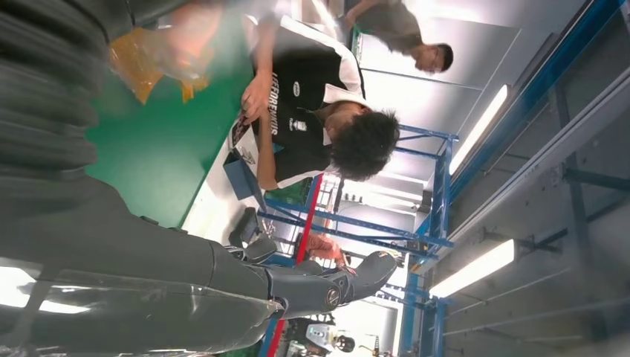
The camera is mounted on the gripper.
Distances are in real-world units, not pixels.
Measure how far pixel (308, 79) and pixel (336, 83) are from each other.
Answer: 0.1m
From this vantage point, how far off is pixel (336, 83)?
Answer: 1.3m
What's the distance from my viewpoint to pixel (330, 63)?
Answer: 1.3m
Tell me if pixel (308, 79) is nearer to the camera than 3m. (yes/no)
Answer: yes
